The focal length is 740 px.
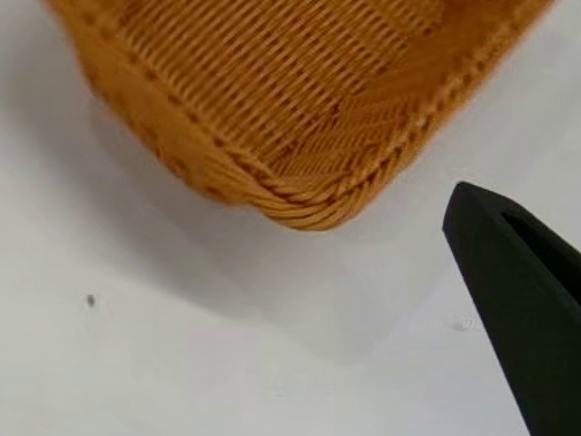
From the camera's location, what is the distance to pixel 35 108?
1.240 ft

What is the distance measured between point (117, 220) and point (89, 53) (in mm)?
88

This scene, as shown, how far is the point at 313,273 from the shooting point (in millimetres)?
406

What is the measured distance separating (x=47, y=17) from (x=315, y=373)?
0.795 feet

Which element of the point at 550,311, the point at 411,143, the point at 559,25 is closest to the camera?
the point at 550,311

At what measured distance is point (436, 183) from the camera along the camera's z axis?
0.46 m

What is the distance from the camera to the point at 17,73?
0.38 metres

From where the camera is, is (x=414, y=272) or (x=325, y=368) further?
(x=414, y=272)

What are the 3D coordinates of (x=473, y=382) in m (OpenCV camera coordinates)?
(0.093, 0.087, 0.418)

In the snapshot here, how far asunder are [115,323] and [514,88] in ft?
1.00

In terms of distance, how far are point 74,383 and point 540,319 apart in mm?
270

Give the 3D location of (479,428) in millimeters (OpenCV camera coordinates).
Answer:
(94, 109, 409)

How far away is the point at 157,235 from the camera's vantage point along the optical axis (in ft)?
1.24

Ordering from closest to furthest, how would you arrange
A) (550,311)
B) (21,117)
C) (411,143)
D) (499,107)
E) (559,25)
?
(550,311)
(411,143)
(21,117)
(499,107)
(559,25)

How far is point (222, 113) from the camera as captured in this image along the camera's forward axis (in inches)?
16.08

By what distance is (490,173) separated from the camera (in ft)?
1.57

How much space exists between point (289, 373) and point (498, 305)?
27.1cm

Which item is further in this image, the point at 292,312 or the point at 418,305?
the point at 418,305

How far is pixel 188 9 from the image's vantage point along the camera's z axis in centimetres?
42.6

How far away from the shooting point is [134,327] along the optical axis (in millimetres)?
355

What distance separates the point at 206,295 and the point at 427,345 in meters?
0.12

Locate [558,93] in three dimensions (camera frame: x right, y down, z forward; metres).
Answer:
(0.166, -0.079, 0.525)

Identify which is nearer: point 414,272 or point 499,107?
point 414,272
